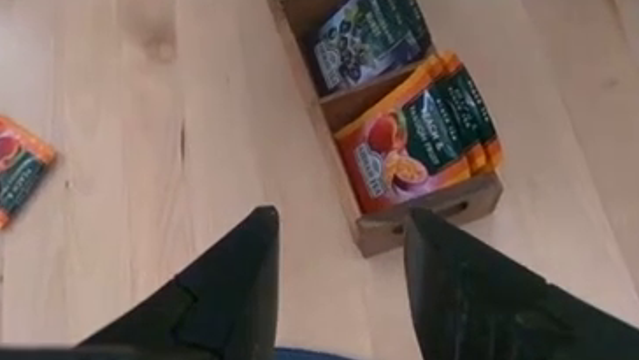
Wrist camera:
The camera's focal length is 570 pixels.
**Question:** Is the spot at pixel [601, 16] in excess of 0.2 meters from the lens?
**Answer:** yes

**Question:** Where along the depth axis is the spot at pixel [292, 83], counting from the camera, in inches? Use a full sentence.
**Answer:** The spot at pixel [292, 83] lies at roughly 15.1 inches from the camera.

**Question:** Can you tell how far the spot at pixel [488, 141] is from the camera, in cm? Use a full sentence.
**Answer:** Relative to the camera, the spot at pixel [488, 141] sits at a depth of 28.2 centimeters.

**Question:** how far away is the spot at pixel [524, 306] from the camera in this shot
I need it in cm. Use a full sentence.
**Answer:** The spot at pixel [524, 306] sits 7.2 centimeters from the camera.

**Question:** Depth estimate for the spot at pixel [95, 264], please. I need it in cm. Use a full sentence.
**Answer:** The z-distance from the camera to the spot at pixel [95, 264] is 37.0 centimeters.

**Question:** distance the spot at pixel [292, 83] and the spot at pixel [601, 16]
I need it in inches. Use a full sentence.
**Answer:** Between the spot at pixel [292, 83] and the spot at pixel [601, 16], the distance is 7.8 inches.

